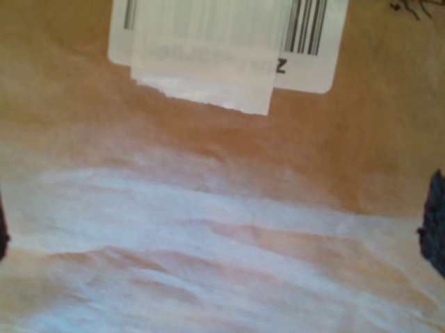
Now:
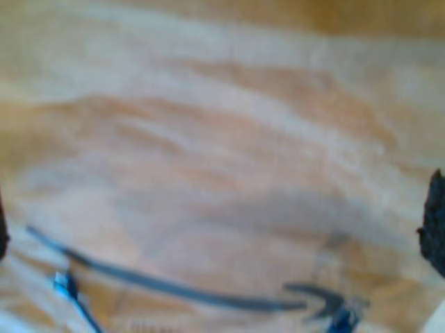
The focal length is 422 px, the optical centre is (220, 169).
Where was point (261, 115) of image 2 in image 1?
[285, 273]
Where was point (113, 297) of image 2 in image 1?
out of view
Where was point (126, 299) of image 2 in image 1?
out of view
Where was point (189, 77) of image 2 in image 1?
[207, 236]
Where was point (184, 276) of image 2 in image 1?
out of view
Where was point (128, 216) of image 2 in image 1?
out of view
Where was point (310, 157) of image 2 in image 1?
[339, 314]
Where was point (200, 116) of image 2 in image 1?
[219, 271]
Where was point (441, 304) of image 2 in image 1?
out of view
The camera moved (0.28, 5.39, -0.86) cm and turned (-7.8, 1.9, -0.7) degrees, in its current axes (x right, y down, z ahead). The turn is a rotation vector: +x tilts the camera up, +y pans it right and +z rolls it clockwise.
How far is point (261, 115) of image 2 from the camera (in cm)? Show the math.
Same point in image 1: (285, 273)
Lens distortion: small
Without the rotation = (285, 273) rotated by (7.8, -1.9, 0.7) degrees = (268, 214)
Shift in y = 214 − 115 = 99 px
Pixels from centre = 214 − 169 = 45 px
Depth = (focal length × move down − pixels from centre × move ahead) / shift = (422 × 5.39 − 45 × (-0.86)) / 99 = (2274.58 − (-38.7)) / 99 = 2313.28 / 99 = 23.4 cm
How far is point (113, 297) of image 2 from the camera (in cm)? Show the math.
Same point in image 1: out of view, so can't triangulate
Depth by eye ≈ 39.9 cm
